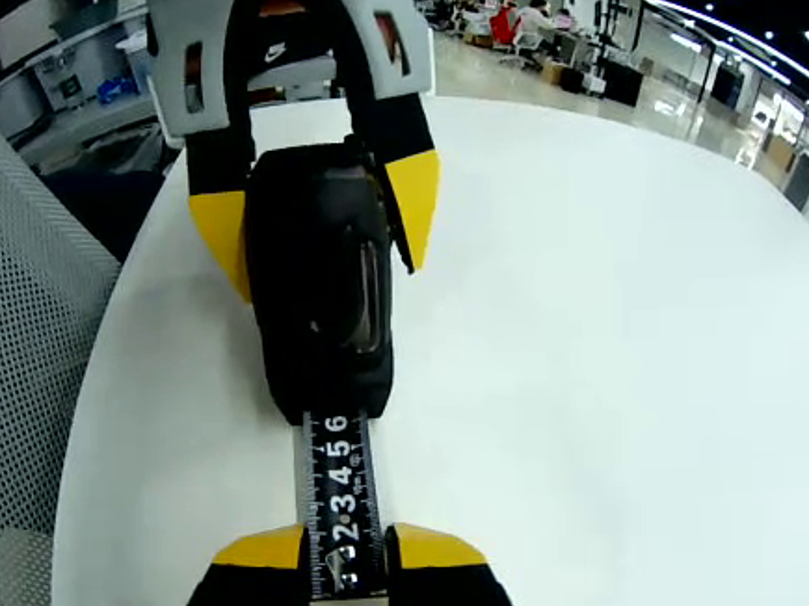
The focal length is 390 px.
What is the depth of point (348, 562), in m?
0.109
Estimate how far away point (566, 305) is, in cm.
18.9
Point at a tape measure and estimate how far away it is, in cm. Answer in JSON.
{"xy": [343, 523], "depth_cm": 11.8}
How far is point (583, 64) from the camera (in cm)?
317.2
